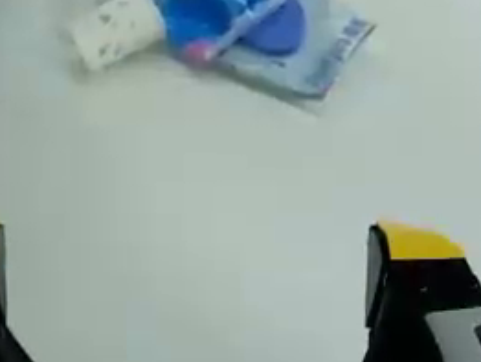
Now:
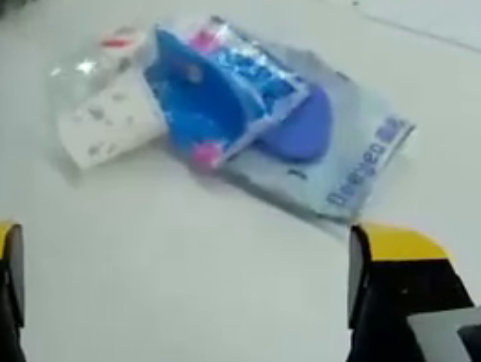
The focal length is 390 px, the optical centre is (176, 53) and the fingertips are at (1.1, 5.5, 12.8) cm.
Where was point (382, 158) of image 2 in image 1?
[348, 49]
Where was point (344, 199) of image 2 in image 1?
[317, 80]
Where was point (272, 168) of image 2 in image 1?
[256, 59]
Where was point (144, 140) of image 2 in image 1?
[145, 43]
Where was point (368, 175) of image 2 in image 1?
[336, 60]
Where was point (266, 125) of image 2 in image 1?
[249, 21]
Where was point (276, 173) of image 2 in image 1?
[259, 63]
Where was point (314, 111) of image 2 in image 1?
[290, 15]
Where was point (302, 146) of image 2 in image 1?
[280, 42]
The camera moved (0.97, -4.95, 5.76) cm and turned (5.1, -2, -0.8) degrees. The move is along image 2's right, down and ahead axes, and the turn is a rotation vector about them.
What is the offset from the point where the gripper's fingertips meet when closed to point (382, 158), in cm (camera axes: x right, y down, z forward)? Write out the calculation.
Match in image 1: (348, 49)
Lens distortion: too large to triangulate
Depth by eye ≈ 24.1 cm
Right of the camera ≈ 14.6 cm
Down from the camera ≈ 7.5 cm
From the fingertips = (right, down, depth) − fingertips = (14.6, 7.5, 24.1) − (1.1, 5.5, 12.8) = (13.5, 2.0, 11.3) cm
Would closing now pinch that exact spot? no
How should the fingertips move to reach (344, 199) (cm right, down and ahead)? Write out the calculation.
Match in image 1: (317, 80)
Lens distortion: too large to triangulate
Depth by eye ≈ 23.7 cm
Right of the camera ≈ 11.5 cm
Down from the camera ≈ 10.1 cm
From the fingertips = (right, down, depth) − fingertips = (11.5, 10.1, 23.7) − (1.1, 5.5, 12.8) = (10.4, 4.6, 10.9) cm
Would closing now pinch that exact spot? no
